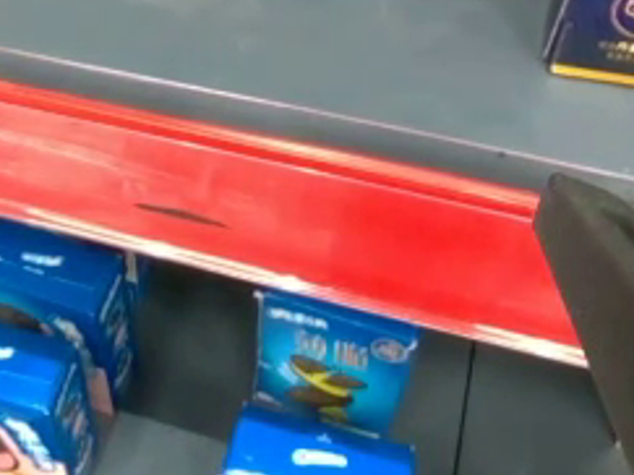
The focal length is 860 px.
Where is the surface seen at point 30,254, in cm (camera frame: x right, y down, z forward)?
(-18.2, 1.1, 51.9)

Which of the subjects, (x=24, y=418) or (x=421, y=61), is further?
(x=24, y=418)

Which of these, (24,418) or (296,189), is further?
(24,418)

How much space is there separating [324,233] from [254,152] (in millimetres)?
28

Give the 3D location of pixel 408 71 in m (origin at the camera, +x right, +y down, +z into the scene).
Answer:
(0.023, -0.044, 0.235)

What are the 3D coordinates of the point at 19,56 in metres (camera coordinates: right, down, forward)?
(-0.083, -0.051, 0.228)

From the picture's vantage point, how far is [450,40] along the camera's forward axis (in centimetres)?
24.4

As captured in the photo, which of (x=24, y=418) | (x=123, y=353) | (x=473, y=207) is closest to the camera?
(x=473, y=207)

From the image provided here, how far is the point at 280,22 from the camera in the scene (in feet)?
0.802

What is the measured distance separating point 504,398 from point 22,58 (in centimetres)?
48.3

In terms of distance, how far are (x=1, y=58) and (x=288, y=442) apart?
0.292 meters

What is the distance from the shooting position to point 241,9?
24.8cm

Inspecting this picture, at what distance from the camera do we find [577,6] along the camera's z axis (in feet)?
0.731

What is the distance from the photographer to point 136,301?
0.607 meters

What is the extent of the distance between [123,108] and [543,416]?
0.476 metres

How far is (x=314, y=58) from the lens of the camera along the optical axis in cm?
23.6

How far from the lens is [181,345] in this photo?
631mm

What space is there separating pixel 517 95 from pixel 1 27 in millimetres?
144

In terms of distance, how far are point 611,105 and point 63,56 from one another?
144 mm

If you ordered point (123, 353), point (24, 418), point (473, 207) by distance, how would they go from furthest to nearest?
1. point (123, 353)
2. point (24, 418)
3. point (473, 207)

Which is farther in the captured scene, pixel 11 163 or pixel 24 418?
pixel 24 418

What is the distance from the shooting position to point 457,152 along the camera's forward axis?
21.9cm

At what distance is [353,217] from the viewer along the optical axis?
22.5cm
